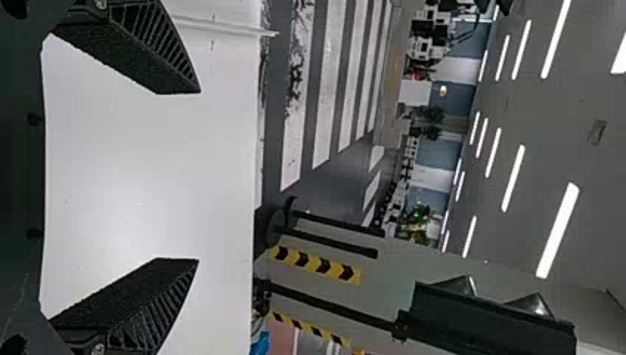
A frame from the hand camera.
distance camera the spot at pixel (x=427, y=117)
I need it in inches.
I'd say 566.5 in.
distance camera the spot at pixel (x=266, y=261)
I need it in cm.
The spot at pixel (x=266, y=261) sits about 272.9 cm away.
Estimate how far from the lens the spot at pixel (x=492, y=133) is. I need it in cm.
Depth: 851.4 cm.
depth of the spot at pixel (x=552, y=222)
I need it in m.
About 3.825 m from the camera.
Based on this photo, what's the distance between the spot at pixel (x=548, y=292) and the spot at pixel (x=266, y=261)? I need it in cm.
It's about 227.5 cm.
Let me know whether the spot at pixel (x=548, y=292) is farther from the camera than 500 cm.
No.
